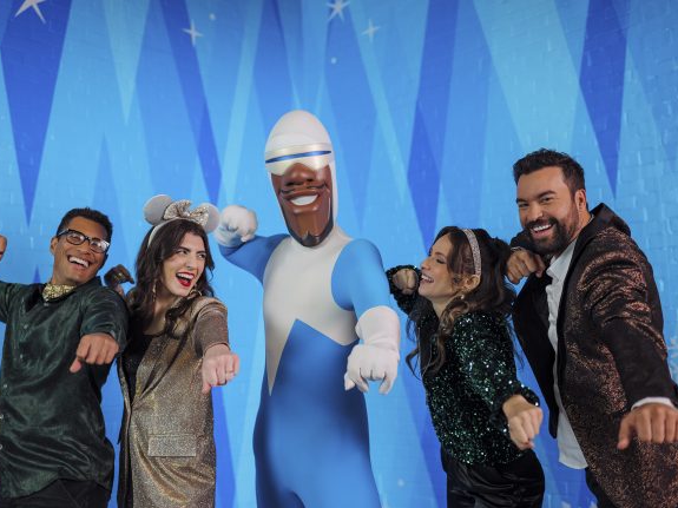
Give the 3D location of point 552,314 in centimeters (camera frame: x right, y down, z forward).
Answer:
(61, 17, 228)

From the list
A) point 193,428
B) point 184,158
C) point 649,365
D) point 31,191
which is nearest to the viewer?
point 649,365

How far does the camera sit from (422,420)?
3.71 metres

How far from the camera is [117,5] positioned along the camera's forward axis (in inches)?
140

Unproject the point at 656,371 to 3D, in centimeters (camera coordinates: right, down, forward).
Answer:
(68, 25, 171)

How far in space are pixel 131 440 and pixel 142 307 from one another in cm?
42

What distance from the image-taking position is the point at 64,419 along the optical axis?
7.59ft

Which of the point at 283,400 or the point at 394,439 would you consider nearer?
the point at 283,400

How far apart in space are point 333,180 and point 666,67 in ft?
4.65

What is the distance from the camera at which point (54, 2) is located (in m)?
3.32

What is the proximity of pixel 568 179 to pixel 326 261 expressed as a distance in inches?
29.9

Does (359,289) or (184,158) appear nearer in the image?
(359,289)

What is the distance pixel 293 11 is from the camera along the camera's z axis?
427cm

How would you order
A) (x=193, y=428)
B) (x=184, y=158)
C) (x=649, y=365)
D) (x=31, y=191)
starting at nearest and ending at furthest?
1. (x=649, y=365)
2. (x=193, y=428)
3. (x=31, y=191)
4. (x=184, y=158)

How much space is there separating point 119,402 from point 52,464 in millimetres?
1100

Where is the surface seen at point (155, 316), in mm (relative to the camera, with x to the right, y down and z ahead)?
(-565, 192, 2425)

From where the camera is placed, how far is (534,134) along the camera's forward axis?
133 inches

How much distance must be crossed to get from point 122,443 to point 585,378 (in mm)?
1306

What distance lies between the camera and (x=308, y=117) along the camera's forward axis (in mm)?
2565

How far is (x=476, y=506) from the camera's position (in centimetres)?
235

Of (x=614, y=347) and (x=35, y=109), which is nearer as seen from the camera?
(x=614, y=347)

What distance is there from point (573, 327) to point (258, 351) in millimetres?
2146

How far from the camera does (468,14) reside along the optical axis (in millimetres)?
3643
